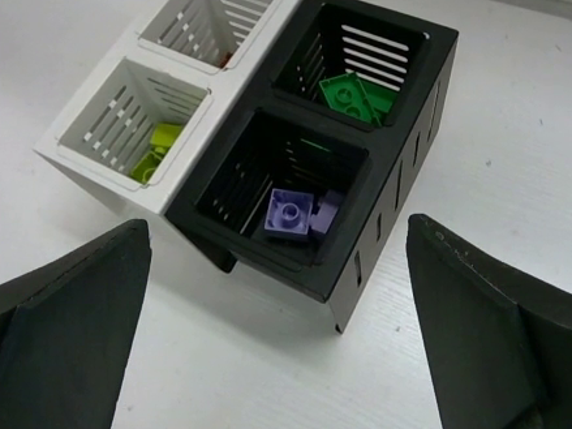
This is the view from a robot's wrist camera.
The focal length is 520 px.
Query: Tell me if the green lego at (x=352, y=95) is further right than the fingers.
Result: Yes.
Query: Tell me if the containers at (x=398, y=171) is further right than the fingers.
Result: Yes.
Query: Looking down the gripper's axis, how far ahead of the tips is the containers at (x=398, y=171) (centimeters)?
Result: About 11.4 centimeters, forward only.
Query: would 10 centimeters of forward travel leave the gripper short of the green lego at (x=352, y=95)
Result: Yes.
